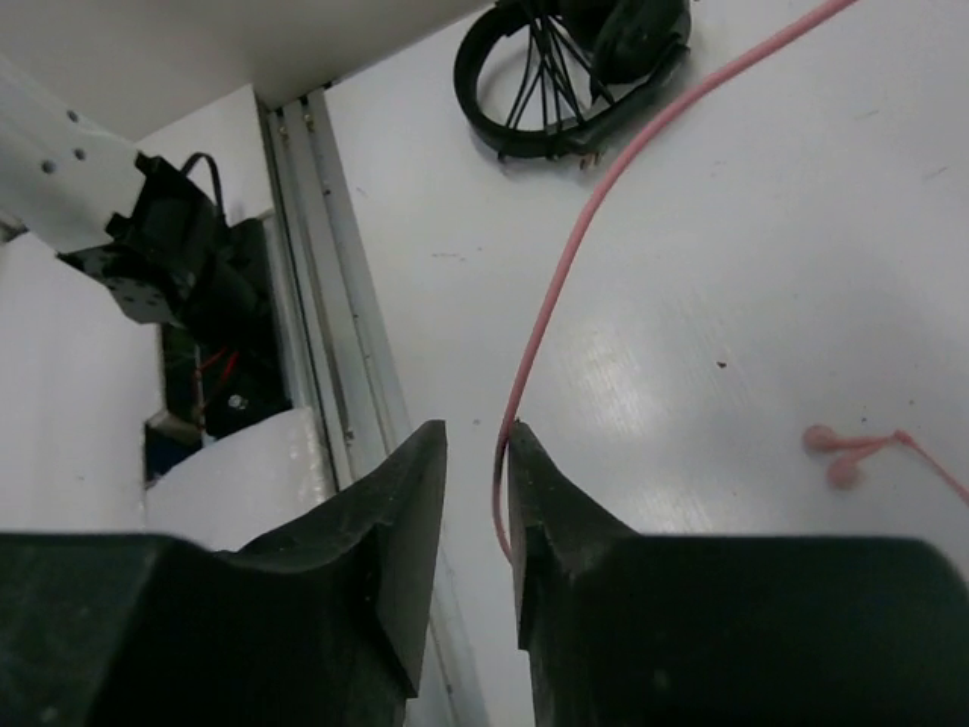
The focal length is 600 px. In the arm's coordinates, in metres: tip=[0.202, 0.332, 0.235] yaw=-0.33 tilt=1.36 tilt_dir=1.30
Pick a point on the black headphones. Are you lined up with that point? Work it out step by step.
Black headphones: at (627, 41)
Going straight down, the gripper lands at: (596, 567)
Gap right in the picture ≈ 0.056 m
Gap up in the picture ≈ 0.339 m
Picture right, in the arm's axes = (cos(yaw), sin(yaw)) = (cos(-0.33), sin(-0.33)) = (0.946, -0.324)
Picture up, in the arm's axes = (-sin(yaw), cos(yaw)) = (0.324, 0.946)
Move = gap right × picture right + gap up × picture up = 0.056 × (0.946, -0.324) + 0.339 × (0.324, 0.946) = (0.163, 0.303) m
Target = tip + move = (0.202, 0.332) + (0.163, 0.303) = (0.365, 0.635) m
Length of the move = √(0.163² + 0.303²) = 0.344 m
Lined up (within 0.02 m)? 0.344 ≥ 0.02, so no
